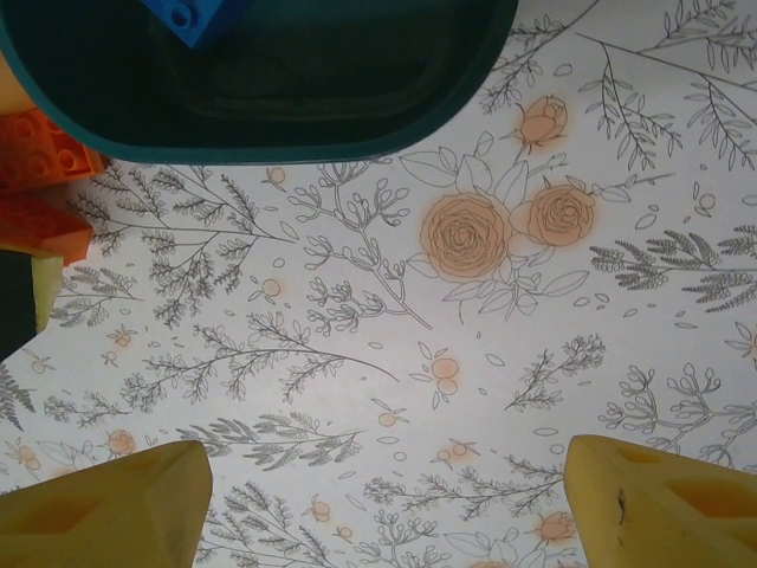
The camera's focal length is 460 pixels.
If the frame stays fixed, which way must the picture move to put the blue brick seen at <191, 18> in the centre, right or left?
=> right
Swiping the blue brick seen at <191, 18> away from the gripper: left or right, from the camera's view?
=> left
